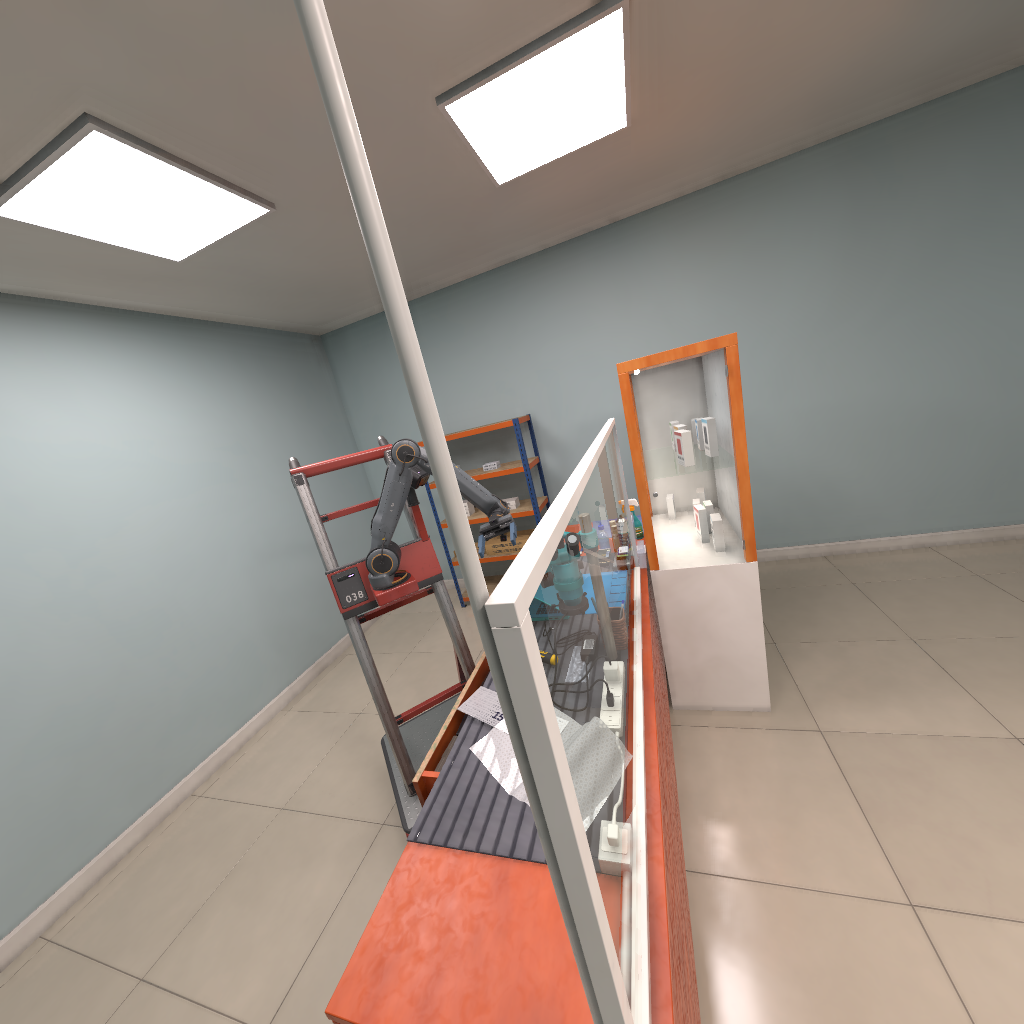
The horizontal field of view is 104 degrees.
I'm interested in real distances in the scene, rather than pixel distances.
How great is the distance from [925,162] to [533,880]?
374.6 centimetres

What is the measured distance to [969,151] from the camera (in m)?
2.133

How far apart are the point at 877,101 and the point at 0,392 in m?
4.380

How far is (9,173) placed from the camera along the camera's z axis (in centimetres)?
120.0

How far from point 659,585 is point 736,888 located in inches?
39.33

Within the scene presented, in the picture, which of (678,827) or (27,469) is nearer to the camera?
(678,827)

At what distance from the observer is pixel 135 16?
0.890m

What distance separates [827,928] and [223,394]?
148.38 inches

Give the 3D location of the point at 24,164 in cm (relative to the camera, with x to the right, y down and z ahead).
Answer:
(-145.5, -103.7, 118.0)

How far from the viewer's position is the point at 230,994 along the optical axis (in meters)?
1.281

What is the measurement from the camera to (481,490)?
1545mm

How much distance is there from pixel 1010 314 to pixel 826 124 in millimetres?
1525

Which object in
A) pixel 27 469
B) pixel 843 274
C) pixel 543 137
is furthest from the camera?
pixel 843 274

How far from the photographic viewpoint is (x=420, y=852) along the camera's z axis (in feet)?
2.672

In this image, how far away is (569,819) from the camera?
13.10 inches

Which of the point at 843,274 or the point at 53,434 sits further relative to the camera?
the point at 843,274

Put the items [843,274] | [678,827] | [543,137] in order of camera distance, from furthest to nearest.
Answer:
1. [843,274]
2. [543,137]
3. [678,827]

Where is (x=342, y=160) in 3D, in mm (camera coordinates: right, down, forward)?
(-98, -204, 230)

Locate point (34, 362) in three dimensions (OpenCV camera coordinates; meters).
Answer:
(-2.226, -0.697, 1.843)

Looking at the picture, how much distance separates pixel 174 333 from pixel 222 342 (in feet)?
0.982

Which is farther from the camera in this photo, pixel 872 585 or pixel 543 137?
pixel 872 585

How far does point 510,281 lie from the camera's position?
2980mm

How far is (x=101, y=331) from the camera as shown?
209.4 centimetres
